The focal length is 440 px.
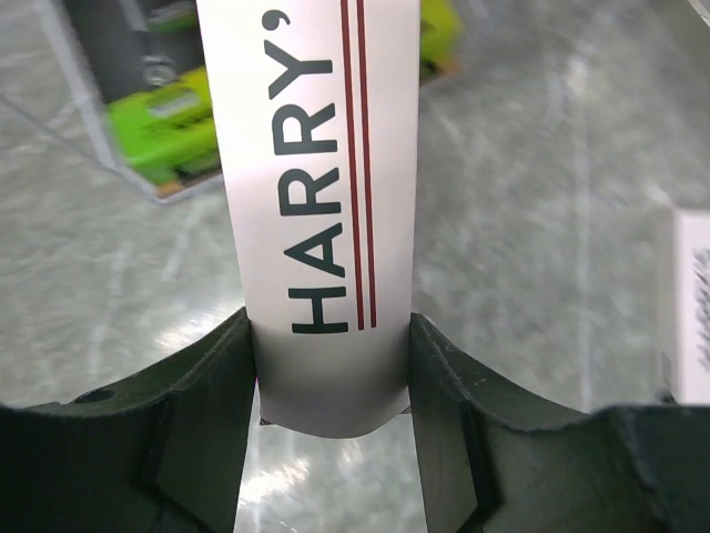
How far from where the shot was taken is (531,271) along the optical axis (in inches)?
15.32

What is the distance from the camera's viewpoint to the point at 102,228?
37.7cm

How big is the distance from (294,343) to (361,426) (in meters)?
0.040

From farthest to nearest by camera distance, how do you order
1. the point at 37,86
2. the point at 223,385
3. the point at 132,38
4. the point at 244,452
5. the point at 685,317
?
the point at 37,86 > the point at 685,317 > the point at 132,38 > the point at 244,452 > the point at 223,385

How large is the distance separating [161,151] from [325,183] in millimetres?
250

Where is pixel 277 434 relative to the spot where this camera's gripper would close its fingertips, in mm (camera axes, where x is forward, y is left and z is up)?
(217, 58, -122)

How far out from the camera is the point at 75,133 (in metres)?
0.384

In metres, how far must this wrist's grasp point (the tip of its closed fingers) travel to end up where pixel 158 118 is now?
0.256

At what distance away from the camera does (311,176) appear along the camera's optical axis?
0.386ft

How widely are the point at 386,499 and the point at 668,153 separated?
40.8 cm

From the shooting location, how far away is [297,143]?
0.115 m

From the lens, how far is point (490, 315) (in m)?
0.383

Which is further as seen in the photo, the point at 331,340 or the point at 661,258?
the point at 661,258

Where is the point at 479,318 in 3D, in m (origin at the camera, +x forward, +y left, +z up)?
(0.383, -0.111, -0.043)

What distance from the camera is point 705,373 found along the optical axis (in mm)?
351

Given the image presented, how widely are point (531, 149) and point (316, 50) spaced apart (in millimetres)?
347

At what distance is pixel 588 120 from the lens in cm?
40.6

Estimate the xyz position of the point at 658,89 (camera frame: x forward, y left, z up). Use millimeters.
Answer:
(413, -293, 173)

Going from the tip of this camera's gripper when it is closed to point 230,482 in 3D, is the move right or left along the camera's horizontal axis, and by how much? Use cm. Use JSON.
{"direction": "left", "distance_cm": 2.6}

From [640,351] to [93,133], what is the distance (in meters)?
0.528

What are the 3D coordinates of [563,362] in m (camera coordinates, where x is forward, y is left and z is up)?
(0.382, -0.185, -0.082)

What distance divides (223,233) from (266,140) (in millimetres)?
282

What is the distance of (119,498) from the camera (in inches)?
2.48

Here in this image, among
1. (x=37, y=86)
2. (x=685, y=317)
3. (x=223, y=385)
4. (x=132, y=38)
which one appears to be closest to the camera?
(x=223, y=385)

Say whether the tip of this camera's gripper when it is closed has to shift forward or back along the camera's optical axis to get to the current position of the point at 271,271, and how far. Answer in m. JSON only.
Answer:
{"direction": "back", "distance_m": 0.022}

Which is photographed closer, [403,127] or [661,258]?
[403,127]

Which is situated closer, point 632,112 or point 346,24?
point 346,24
